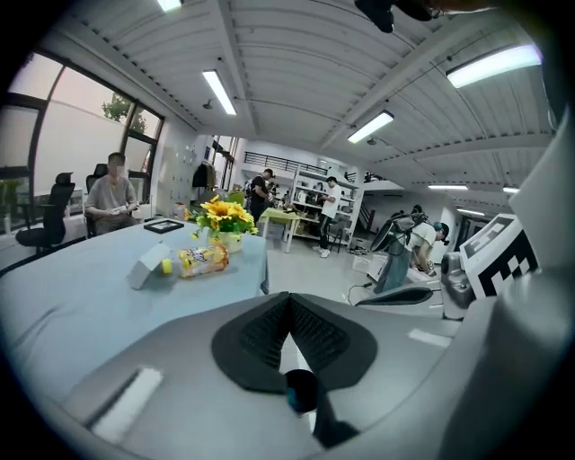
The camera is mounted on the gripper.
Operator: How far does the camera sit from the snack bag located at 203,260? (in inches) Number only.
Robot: 10.8
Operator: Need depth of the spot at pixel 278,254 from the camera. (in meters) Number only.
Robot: 2.476
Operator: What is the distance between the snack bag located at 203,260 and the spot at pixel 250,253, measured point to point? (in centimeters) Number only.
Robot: 21.0
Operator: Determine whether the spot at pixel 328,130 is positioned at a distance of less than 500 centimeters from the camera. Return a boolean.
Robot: True
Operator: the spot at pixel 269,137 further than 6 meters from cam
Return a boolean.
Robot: False
